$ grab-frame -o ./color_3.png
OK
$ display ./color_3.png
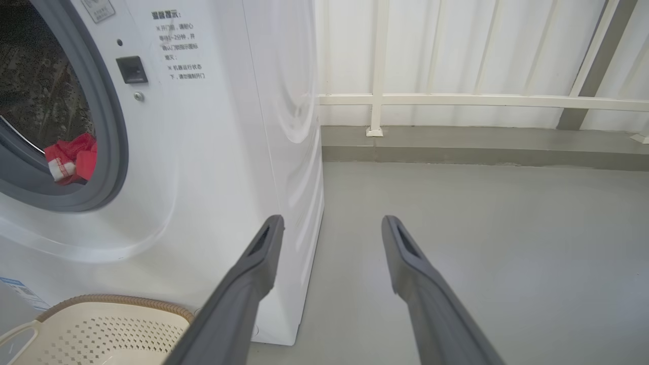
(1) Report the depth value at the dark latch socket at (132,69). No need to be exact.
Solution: About 21 cm.
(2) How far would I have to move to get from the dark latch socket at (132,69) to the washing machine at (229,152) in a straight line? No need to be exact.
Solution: About 11 cm.
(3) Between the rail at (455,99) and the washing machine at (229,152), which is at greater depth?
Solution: The rail.
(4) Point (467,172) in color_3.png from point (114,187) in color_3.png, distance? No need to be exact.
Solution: About 108 cm.
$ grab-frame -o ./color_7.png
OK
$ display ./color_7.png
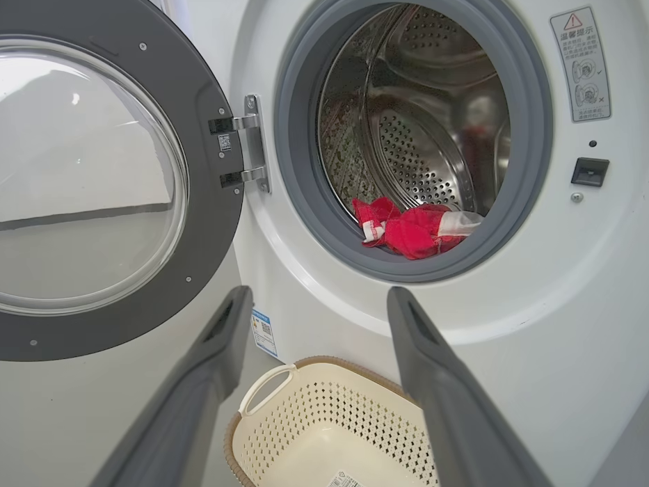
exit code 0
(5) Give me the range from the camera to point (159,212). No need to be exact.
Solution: About 44 cm.
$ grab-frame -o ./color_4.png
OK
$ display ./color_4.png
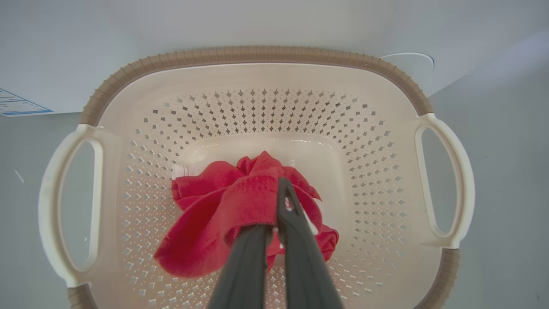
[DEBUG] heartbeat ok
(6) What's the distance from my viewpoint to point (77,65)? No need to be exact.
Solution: About 17 cm.
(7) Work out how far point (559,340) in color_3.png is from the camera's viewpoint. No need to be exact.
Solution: About 45 cm.
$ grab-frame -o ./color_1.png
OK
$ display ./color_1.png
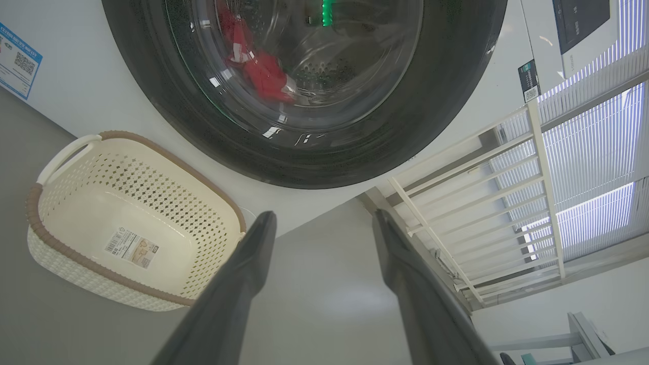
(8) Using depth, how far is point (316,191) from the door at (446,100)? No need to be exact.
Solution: About 29 cm.
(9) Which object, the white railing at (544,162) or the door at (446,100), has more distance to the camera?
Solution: The white railing.
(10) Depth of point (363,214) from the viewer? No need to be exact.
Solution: About 158 cm.
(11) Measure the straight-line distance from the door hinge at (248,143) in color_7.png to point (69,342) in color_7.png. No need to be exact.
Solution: About 37 cm.
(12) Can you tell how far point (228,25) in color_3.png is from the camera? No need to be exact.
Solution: About 18 cm.
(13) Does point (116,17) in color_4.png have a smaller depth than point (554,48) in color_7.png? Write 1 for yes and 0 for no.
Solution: 1
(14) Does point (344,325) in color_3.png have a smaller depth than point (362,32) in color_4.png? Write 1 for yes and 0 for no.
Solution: 0
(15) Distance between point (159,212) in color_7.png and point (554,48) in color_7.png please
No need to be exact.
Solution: About 44 cm.
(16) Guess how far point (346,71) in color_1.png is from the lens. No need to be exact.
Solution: About 44 cm.
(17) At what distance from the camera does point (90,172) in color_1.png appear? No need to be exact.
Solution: About 42 cm.
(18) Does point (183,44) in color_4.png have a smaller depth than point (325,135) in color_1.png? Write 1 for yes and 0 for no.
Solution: 1
